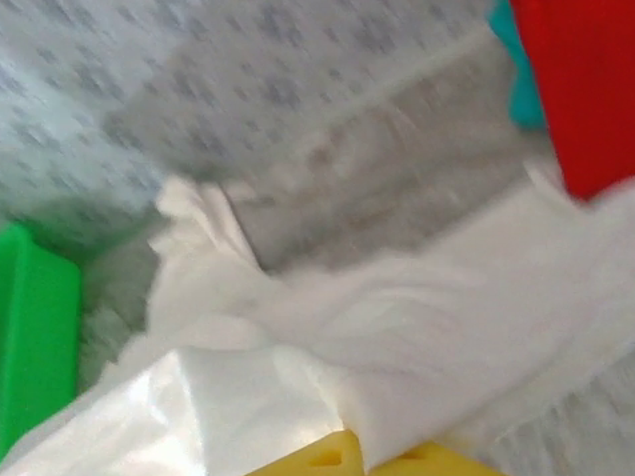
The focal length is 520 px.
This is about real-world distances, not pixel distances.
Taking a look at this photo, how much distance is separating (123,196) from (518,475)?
1.874 ft

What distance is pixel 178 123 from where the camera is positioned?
1.894 ft

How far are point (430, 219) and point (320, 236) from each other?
11.6 cm

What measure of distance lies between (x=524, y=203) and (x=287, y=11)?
26.0cm

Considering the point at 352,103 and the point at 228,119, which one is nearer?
the point at 352,103

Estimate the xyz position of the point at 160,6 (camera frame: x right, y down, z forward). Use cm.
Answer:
(-12.8, -19.0, 44.5)

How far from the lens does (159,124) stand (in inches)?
22.72

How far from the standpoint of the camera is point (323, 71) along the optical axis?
0.526 m

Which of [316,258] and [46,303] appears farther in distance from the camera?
[46,303]

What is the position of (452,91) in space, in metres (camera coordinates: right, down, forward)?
(0.119, -0.129, 0.453)

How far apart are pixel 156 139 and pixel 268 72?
161 millimetres

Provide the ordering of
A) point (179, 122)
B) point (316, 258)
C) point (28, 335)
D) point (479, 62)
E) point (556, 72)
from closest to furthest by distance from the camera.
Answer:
point (556, 72), point (479, 62), point (316, 258), point (179, 122), point (28, 335)

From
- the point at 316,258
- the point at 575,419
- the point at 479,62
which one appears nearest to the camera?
the point at 575,419

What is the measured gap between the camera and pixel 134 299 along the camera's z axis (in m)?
0.671

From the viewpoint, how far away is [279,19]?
18.30 inches

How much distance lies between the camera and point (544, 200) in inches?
14.21

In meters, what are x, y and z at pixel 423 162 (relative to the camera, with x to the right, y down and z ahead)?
(0.093, -0.066, 0.451)

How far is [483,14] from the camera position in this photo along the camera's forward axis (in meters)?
0.458

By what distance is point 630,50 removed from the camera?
32.1 cm

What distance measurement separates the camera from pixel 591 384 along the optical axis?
0.317 metres

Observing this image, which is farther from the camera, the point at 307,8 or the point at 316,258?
the point at 316,258

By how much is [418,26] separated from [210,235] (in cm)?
30.1

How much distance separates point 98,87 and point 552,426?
0.492m
